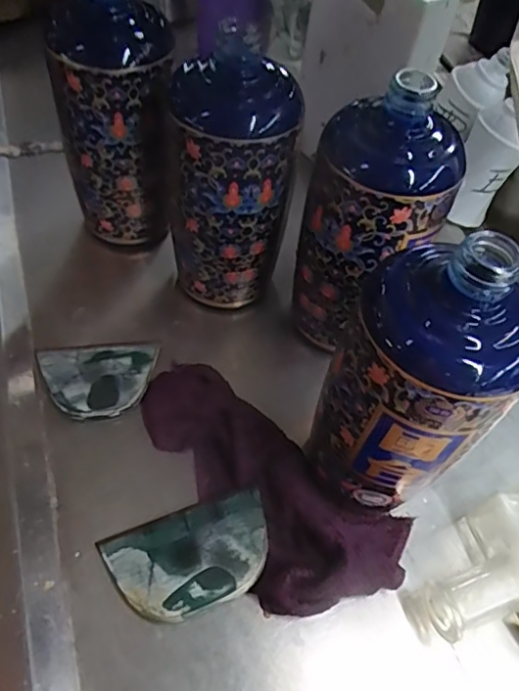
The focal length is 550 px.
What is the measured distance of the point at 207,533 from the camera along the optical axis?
0.318 m

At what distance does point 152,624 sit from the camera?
297mm

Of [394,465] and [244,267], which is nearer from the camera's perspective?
[394,465]

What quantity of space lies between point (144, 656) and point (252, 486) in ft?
0.346

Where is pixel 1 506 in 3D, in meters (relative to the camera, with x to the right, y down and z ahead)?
(-0.148, 0.092, 0.318)

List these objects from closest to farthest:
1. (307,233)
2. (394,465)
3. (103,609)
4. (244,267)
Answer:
(394,465) < (103,609) < (307,233) < (244,267)

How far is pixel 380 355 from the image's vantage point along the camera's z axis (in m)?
0.233

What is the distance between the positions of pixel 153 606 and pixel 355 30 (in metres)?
0.433

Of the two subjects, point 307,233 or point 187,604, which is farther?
point 307,233

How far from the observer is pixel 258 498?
0.332 m

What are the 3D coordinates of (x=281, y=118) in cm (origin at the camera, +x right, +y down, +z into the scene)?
(1.3, -13.2, 32.3)

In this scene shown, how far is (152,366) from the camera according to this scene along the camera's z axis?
38.6cm

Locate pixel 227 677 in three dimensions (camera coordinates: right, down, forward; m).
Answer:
(-0.017, 0.173, 0.288)

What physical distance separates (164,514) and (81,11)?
31.1cm

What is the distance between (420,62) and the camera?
418mm

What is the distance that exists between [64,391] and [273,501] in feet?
0.506

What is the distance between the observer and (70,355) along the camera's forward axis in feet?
1.263

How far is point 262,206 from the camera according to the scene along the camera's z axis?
346 mm

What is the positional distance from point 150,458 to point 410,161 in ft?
0.783

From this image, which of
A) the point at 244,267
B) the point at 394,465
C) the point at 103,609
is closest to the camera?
the point at 394,465

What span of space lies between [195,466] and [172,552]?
5.7cm

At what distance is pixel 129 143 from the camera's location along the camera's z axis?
37.5 centimetres

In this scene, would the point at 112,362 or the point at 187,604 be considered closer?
the point at 187,604
